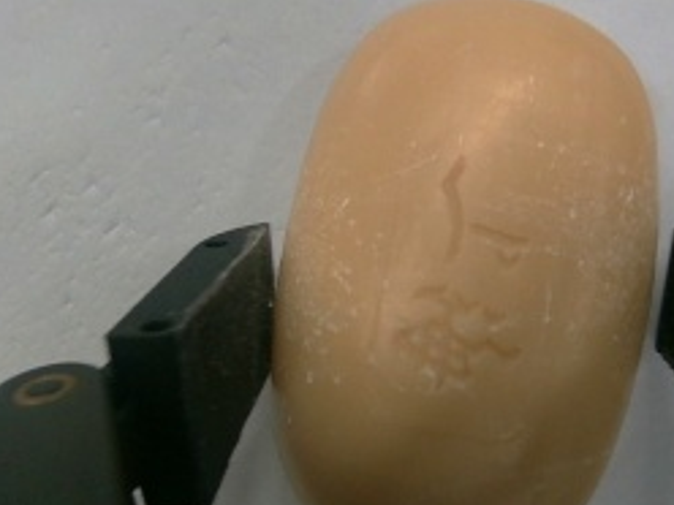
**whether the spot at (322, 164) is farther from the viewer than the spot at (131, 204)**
no

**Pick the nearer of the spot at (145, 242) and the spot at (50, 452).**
I'd say the spot at (50, 452).

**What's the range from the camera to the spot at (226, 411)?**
Approximately 8.2 cm.

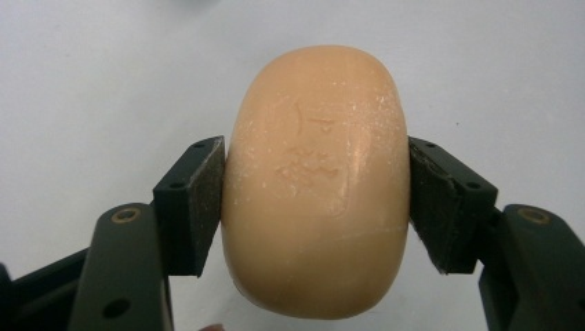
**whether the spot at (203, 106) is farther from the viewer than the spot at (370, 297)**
yes

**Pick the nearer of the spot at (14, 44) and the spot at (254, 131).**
I'd say the spot at (254, 131).

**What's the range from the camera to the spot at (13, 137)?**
Approximately 18.0 cm.

